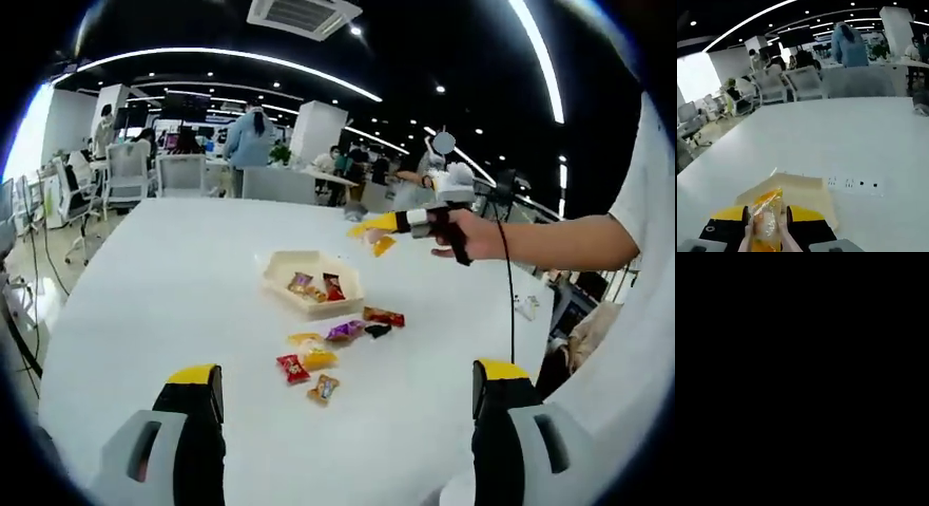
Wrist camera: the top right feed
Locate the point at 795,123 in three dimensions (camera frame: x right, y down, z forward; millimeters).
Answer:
(-34, -10, 638)

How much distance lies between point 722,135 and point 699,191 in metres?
2.808

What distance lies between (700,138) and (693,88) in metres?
2.221

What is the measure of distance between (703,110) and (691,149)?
2.886 meters

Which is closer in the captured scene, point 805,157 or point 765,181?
point 765,181

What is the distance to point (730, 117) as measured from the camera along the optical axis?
153.53 inches

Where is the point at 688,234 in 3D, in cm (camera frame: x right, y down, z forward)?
(-26.0, 26.7, 19.3)

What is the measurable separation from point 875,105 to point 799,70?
1.173m

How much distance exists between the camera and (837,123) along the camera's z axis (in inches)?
21.97

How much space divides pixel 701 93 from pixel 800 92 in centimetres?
418.7

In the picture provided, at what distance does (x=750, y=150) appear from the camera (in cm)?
51.6

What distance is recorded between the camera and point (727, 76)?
5.043m

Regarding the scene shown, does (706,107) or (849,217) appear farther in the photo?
(706,107)

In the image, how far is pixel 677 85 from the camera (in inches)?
128.68

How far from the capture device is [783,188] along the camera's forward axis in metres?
0.313

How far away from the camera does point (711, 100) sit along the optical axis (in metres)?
3.659

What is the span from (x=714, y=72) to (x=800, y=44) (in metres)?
4.030

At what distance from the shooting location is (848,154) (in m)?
0.388

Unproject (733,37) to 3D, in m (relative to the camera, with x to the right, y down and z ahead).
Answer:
(-2.561, -3.719, 4.648)

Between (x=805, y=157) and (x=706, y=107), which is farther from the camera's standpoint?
(x=706, y=107)

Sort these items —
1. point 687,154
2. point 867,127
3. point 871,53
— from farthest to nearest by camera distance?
point 871,53, point 687,154, point 867,127

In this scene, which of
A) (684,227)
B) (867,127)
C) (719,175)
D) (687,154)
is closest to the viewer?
(684,227)

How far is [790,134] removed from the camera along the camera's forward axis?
0.559 meters
